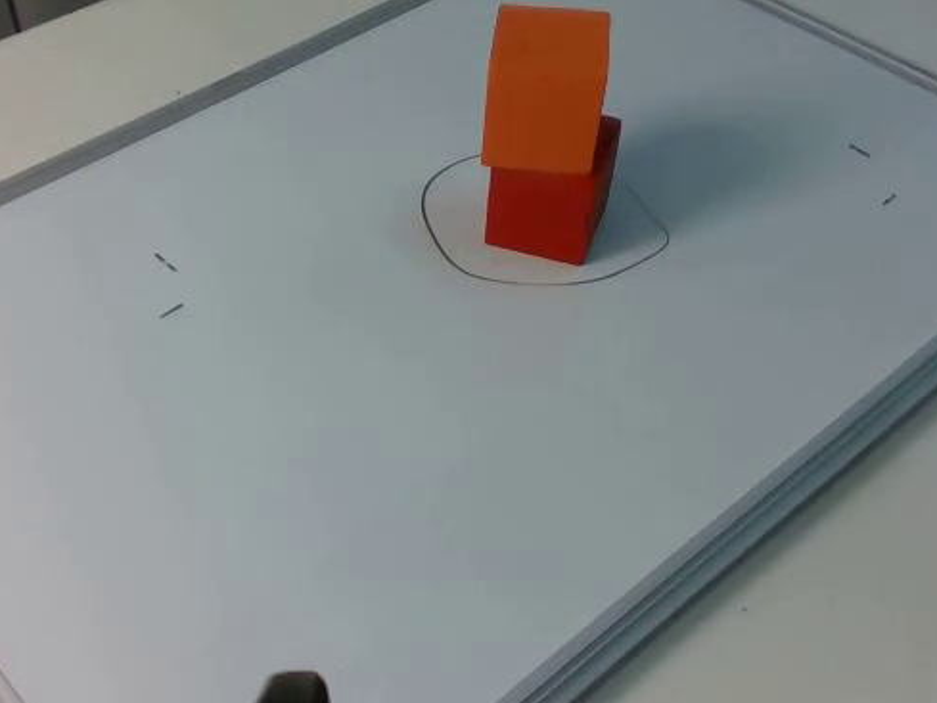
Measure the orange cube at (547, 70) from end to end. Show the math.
Physical size ~ 6.9 cm
Endpoints: (540, 170), (553, 7)
Size in the image = sqrt((553 - 540)**2 + (170 - 7)**2) = 164 px
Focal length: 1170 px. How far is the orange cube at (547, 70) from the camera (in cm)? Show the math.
Distance = focal length * physical size / size in the image = 1170 * 6.9 / 164 = 49.2 cm
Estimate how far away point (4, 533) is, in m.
0.469
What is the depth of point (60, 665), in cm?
43.0
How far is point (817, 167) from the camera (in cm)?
61.0
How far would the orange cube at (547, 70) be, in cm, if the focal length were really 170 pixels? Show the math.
Distance = focal length * physical size / size in the image = 170 * 6.9 / 164 = 7.2 cm
